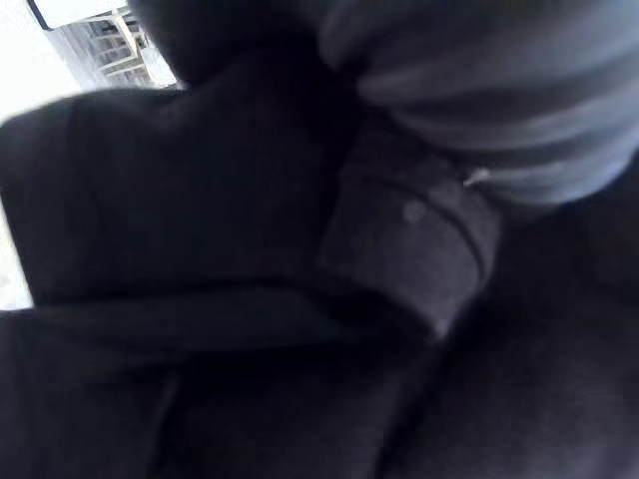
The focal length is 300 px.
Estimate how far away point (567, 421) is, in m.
0.08
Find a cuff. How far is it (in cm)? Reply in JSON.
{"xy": [410, 234], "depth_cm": 7.2}
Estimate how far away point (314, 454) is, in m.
0.07
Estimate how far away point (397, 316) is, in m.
0.07
